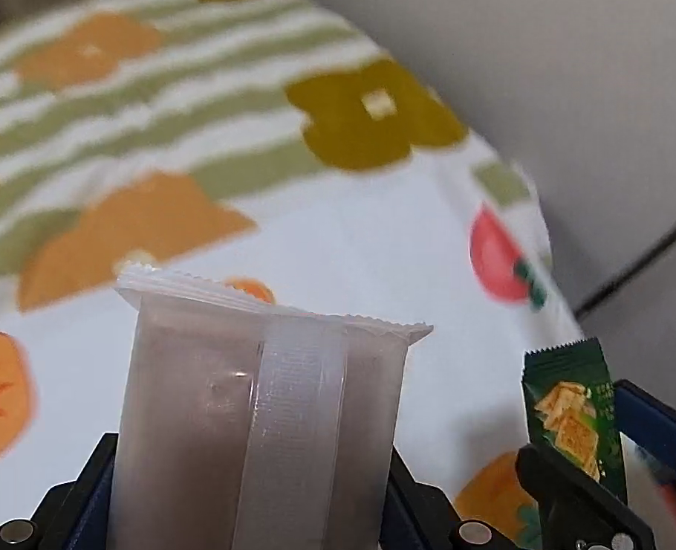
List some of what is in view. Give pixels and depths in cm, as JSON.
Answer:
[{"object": "frosted translucent packet", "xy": [255, 476], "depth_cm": 8.3}]

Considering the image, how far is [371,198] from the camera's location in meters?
0.33

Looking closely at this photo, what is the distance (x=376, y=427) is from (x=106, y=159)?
0.59 m

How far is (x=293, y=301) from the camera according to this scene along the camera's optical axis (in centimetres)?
27.0

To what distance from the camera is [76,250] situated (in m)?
0.47

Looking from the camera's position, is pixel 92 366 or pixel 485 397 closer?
pixel 92 366

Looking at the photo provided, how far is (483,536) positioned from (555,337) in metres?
0.21

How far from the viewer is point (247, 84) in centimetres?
67.9

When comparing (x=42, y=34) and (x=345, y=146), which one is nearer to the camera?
(x=345, y=146)

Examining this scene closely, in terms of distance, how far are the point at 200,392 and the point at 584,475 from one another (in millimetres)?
115

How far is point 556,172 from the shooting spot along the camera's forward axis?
2.449 feet

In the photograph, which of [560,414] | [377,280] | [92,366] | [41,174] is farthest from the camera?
[41,174]

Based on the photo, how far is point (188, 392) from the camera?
0.289 ft

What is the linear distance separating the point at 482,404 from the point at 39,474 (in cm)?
25.2

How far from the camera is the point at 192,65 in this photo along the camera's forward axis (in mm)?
704

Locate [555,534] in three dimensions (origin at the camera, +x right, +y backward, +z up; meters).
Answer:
(0.069, -0.110, -0.072)

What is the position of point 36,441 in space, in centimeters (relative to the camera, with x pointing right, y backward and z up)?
(-15.9, -19.4, -8.7)

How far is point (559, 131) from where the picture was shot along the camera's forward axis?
70.6 centimetres
